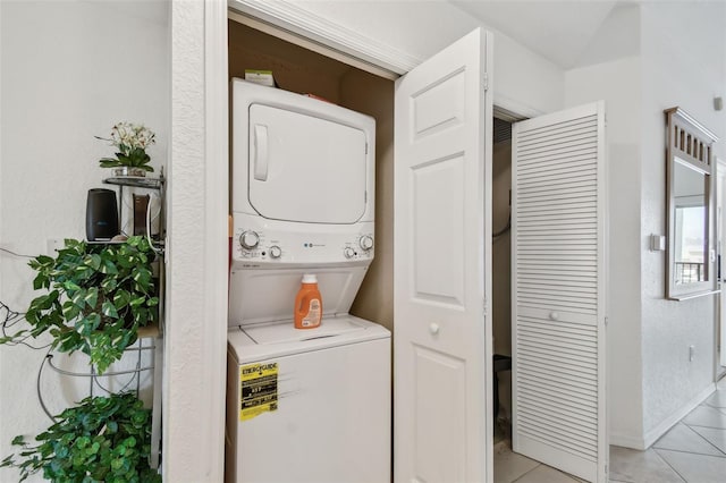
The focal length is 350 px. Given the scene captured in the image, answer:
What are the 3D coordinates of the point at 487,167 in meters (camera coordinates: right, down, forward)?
(0.46, -0.28, 1.30)

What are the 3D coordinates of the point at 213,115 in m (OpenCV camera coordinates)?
(-0.47, -0.40, 1.12)

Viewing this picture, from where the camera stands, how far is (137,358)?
5.73 feet

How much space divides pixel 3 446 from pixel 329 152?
1836 mm

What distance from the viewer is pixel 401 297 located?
165cm

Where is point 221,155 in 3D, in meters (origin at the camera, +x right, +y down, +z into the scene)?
(-0.46, -0.28, 1.14)

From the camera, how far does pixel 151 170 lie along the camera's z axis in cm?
165

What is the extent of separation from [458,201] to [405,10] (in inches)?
38.1

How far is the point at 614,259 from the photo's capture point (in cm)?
239

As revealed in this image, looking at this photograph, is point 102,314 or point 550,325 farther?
point 550,325

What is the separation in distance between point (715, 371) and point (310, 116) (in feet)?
14.6

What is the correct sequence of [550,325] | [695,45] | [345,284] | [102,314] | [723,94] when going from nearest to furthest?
[102,314] → [345,284] → [550,325] → [695,45] → [723,94]

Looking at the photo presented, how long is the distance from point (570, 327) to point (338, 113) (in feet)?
5.78

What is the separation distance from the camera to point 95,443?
1288mm

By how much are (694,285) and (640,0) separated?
228 cm

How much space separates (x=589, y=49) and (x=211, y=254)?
9.31ft

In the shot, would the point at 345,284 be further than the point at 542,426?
No

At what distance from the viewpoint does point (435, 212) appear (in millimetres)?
1476

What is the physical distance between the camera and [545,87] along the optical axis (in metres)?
2.40

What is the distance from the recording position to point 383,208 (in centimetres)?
187

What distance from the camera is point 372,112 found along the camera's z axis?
2014mm

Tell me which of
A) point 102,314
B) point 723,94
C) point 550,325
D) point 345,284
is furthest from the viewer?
point 723,94

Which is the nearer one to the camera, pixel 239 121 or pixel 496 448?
pixel 239 121
